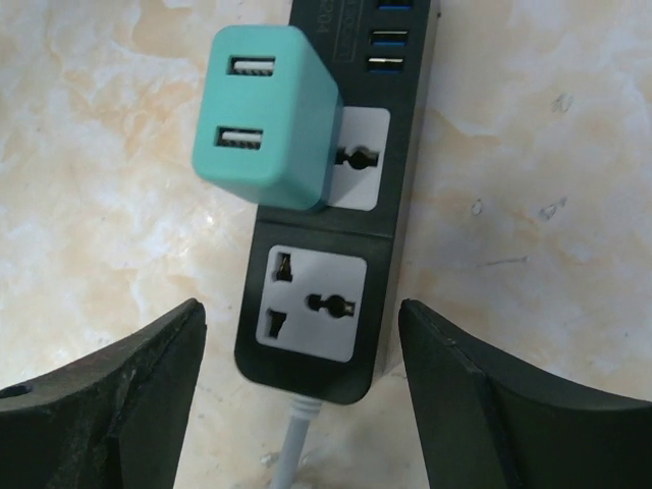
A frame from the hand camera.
(1) What's the camera depth reading for pixel x=635, y=196? Roughly is fine. Don't use digits.
Solution: Fifteen centimetres.
(2) distance pixel x=203, y=371 and pixel x=275, y=144
Roughly is fine. Don't use digits.
Solution: Twelve centimetres.
(3) Pixel x=635, y=354 is less than 7 centimetres from camera, true? Answer yes or no.
Solution: No.
(4) camera distance: pixel x=613, y=365 less than pixel x=203, y=371? Answer yes or no.
Solution: Yes.
(5) Compared with pixel x=275, y=144, is pixel x=352, y=181 closer to the camera? Answer yes or no.
Solution: No.
(6) Distance of pixel x=318, y=270 from the lens? Roughly is fine. Don't use digits.
Solution: Fifteen centimetres.
(7) Pixel x=352, y=181 to pixel x=318, y=270, how far? Roughly is fine. Don't use digits.
Solution: Three centimetres.
